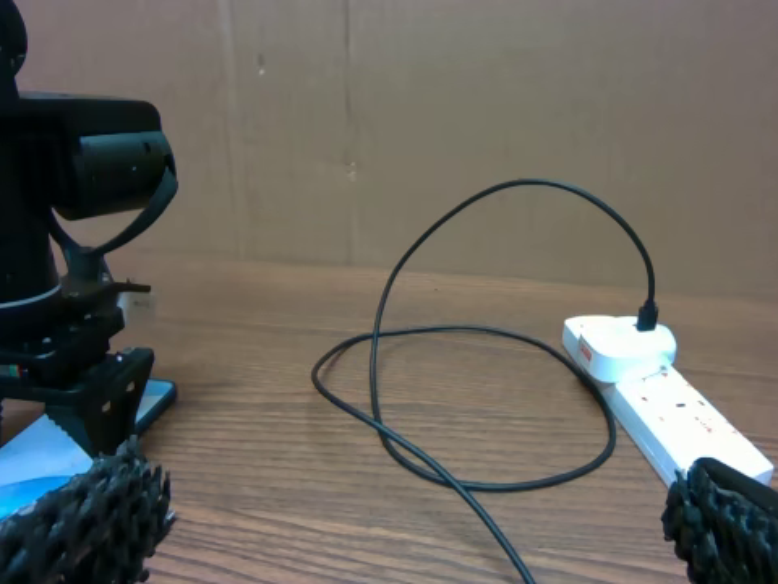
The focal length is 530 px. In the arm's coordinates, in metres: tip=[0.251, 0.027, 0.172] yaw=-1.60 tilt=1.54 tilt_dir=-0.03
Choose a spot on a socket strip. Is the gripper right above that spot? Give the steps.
Socket strip: pixel (671, 406)
Where the gripper would land: below the image
Offset right in the image ~ 0.174 m
Offset up in the image ~ 0.228 m
Image right, in the arm's axes = (cos(yaw), sin(yaw)) = (cos(-1.60), sin(-1.60)) = (-0.029, -1.000)
Image up, in the arm's axes = (-sin(yaw), cos(yaw)) = (1.000, -0.029)
Move = offset right * image right + offset up * image up = 0.174 * (-0.029, -1.000) + 0.228 * (1.000, -0.029) = (0.223, -0.181) m
New position = tip + move = (0.251, 0.027) + (0.223, -0.181) = (0.474, -0.154) m
Length of the move = sqrt(0.223**2 + (-0.181)**2) = 0.287 m
Lined up (within 0.02 m)? 0.287 >= 0.02, so no
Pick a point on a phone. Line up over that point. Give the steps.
Phone: pixel (5, 477)
Where the gripper would land: below the image
Offset right in the image ~ -0.254 m
Offset up in the image ~ 0.165 m
Image right, in the arm's axes = (cos(yaw), sin(yaw)) = (cos(-1.60), sin(-1.60)) = (-0.029, -1.000)
Image up, in the arm's axes = (-sin(yaw), cos(yaw)) = (1.000, -0.029)
Move = offset right * image right + offset up * image up = -0.254 * (-0.029, -1.000) + 0.165 * (1.000, -0.029) = (0.172, 0.249) m
New position = tip + move = (0.251, 0.027) + (0.172, 0.249) = (0.423, 0.276) m
Length of the move = sqrt(0.172**2 + 0.249**2) = 0.303 m
Lined up before the move (within 0.02 m)? 0.303 >= 0.02, so no
